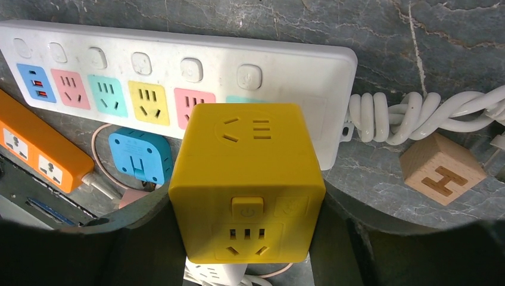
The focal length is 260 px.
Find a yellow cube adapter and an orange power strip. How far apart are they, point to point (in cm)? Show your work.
Yellow cube adapter: pixel (246, 190), depth ≈ 9.3 cm
Orange power strip: pixel (30, 138), depth ≈ 29.2 cm
Difference in the image plane ≈ 25.2 cm
Depth difference = 29.2 - 9.3 = 19.9 cm
Straight-line distance = √(difference in the image plane² + depth difference²) = √(25.2² + 19.9²) = 32.1 cm
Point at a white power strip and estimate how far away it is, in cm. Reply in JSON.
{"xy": [127, 77], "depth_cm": 19.6}
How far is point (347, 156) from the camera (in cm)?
20.0
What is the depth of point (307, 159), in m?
0.103
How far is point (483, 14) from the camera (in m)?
0.134
